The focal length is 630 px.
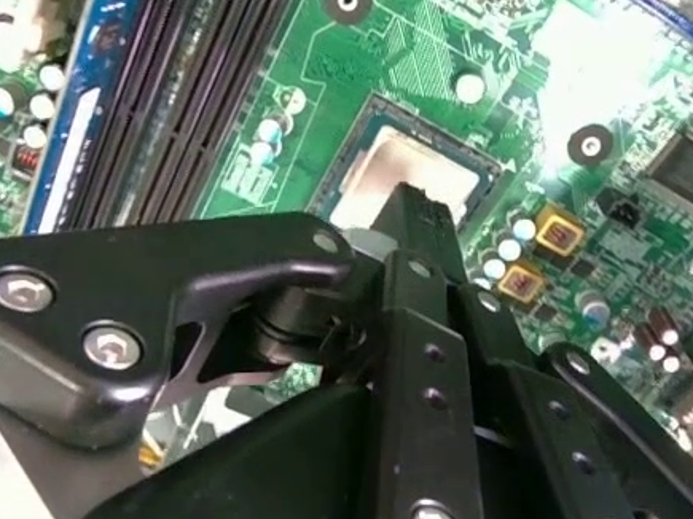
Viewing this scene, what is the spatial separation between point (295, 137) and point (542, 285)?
87 millimetres

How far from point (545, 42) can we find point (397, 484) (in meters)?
0.130

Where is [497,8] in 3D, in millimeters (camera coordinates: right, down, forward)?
(38, -63, 156)

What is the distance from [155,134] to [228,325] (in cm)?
8.3

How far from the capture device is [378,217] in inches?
6.32

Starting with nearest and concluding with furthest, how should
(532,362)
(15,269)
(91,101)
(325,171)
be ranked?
(15,269), (532,362), (91,101), (325,171)

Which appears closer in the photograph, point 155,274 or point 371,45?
point 155,274

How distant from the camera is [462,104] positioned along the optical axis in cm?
16.7

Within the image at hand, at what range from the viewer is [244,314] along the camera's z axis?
11.1cm

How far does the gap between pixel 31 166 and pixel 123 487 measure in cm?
13.8

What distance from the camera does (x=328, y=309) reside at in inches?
4.33

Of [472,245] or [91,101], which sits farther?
[472,245]

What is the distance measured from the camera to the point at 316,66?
167mm

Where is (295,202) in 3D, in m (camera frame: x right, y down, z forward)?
(-0.015, -0.017, 0.187)

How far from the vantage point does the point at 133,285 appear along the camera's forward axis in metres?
0.082

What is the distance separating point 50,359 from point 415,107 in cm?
12.5

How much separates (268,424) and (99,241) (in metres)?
0.035

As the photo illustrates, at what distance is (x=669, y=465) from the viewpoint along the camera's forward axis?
0.099 m

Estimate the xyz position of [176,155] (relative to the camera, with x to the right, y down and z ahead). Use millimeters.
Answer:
(-47, -29, 176)

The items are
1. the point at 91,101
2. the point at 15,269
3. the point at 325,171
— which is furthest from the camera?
the point at 325,171

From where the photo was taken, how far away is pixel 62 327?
0.071 metres

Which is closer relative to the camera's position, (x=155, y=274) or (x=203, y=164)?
(x=155, y=274)

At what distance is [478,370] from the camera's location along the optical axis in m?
0.107
